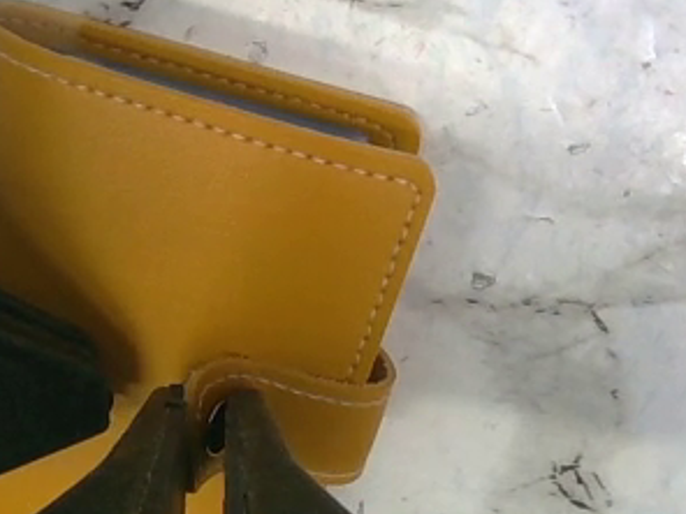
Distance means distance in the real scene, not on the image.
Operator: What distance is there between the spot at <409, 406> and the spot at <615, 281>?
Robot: That's roughly 1.7 in.
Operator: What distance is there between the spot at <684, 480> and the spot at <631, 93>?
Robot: That's roughly 2.9 in.
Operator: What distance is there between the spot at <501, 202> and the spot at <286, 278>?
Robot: That's roughly 1.5 in.
